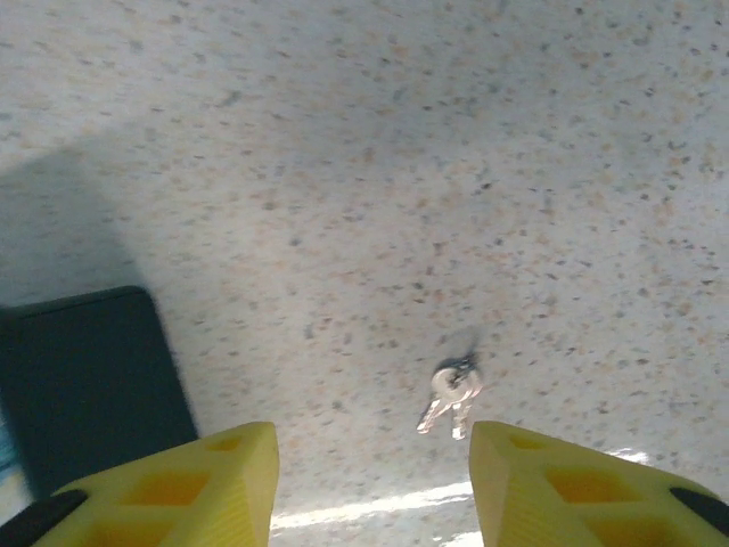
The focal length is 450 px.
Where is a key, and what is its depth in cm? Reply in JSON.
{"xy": [452, 399], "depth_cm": 17.1}
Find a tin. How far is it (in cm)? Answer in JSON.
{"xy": [79, 376], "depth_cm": 14.5}
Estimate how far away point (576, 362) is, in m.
0.160
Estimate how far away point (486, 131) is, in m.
0.157
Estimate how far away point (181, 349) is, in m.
0.191
